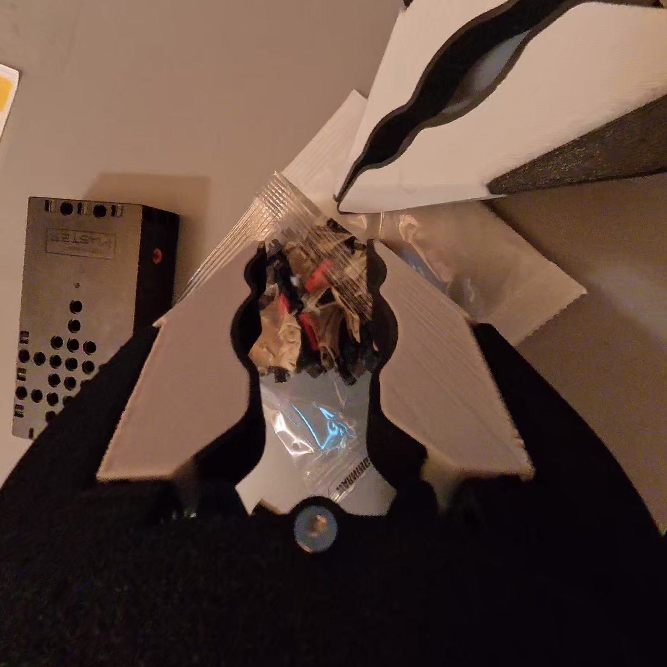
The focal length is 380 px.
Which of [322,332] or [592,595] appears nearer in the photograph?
[592,595]

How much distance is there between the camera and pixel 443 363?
0.086 metres

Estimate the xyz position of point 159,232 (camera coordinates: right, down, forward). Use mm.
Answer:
(-75, -44, 156)

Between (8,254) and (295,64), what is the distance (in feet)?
0.559

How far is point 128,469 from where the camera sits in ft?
0.214

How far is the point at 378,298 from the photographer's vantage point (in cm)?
10.6

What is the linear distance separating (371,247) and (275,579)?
10.2 cm

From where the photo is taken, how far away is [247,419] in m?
0.073

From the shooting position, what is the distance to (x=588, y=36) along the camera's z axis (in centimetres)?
7.1

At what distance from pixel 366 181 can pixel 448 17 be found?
49 mm

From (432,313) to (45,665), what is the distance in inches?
3.47

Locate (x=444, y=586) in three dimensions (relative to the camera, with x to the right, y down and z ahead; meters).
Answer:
(0.013, 0.030, 0.052)

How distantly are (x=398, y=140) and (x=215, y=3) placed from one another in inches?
4.53

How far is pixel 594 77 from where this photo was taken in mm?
73

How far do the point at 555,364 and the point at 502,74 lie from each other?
11.0 centimetres

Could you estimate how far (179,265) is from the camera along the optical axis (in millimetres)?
172

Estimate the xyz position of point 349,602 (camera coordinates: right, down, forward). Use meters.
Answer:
(0.002, 0.031, 0.050)

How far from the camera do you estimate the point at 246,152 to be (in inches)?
6.27

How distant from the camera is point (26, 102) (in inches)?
6.72
